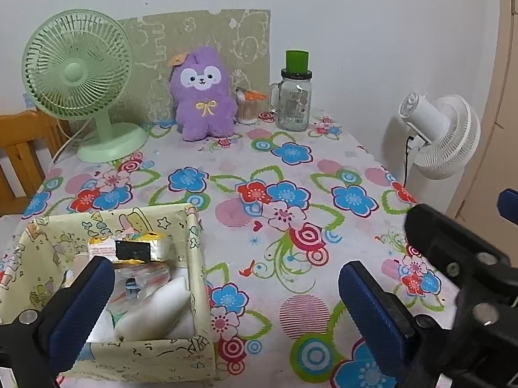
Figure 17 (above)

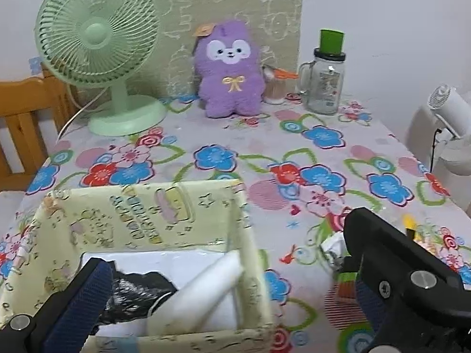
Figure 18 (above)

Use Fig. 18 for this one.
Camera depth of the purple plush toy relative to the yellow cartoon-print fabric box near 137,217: farther.
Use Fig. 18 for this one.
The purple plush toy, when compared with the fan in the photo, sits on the right.
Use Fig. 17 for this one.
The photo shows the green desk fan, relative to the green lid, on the left.
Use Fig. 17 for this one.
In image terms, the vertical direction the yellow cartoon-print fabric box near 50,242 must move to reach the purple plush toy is up.
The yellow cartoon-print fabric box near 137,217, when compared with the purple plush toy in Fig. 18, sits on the left.
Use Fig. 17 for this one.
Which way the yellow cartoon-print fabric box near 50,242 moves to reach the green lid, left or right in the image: right.
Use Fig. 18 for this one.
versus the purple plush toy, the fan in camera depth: closer
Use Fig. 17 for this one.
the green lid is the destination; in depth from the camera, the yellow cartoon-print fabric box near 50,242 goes farther
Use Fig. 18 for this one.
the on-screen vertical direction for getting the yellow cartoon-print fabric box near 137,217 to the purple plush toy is up
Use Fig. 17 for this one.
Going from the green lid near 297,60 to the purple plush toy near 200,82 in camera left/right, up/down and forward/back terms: 21.2 cm to the left, 4.5 cm down and 3.4 cm forward.
